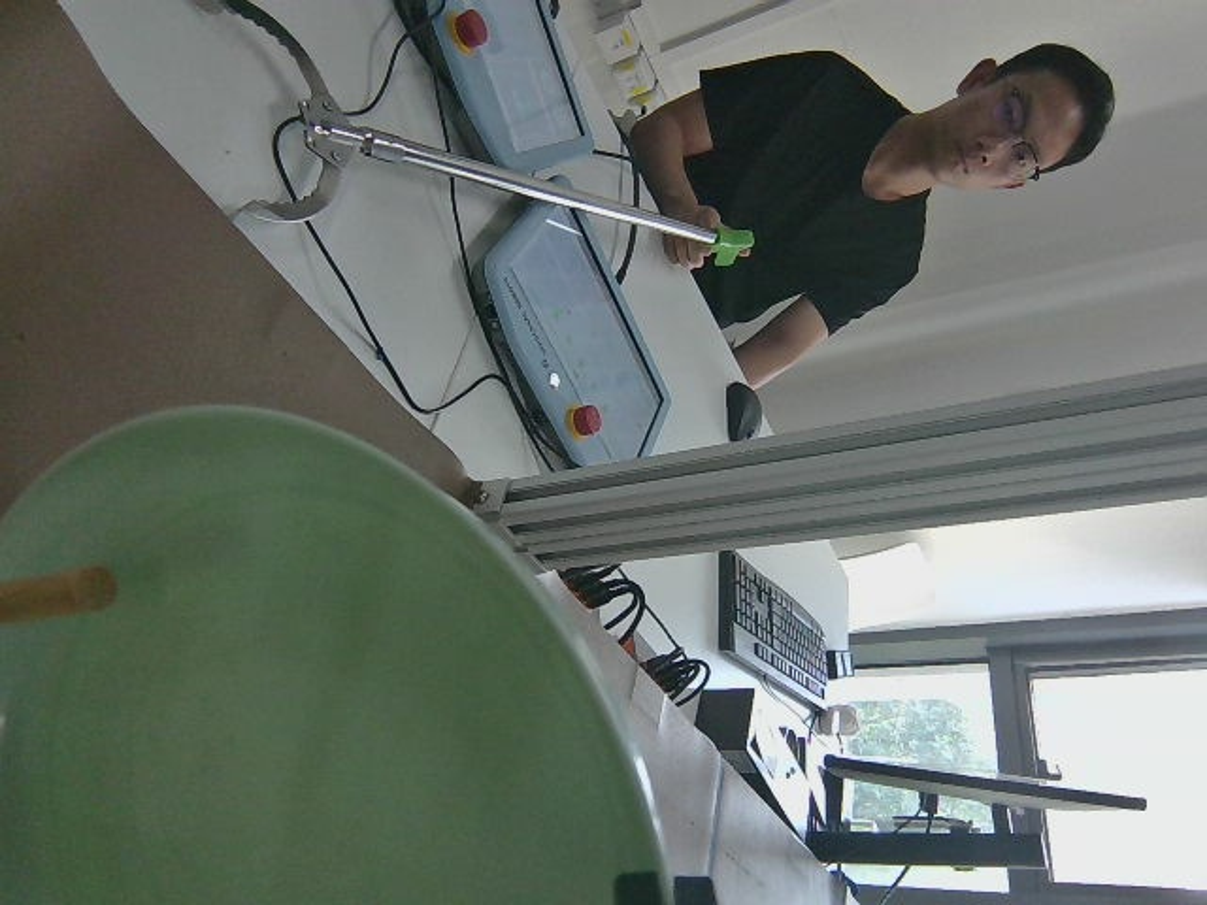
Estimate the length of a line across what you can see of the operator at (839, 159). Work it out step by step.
Real span ≈ 43.7 cm
Edges: (757, 59), (920, 257)
Span in pixels = √((920 - 757)² + (257 - 59)²) = 256 px
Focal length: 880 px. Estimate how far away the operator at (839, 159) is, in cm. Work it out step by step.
Distance from the camera = focal length × real span / span in pixels = 880 × 43.7 / 256 = 150.2 cm
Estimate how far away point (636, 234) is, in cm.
106.9
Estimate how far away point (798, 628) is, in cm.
139.3
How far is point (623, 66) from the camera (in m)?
2.30
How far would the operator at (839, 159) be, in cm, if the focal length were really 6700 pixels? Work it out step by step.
Distance from the camera = focal length × real span / span in pixels = 6700 × 43.7 / 256 = 1143.7 cm
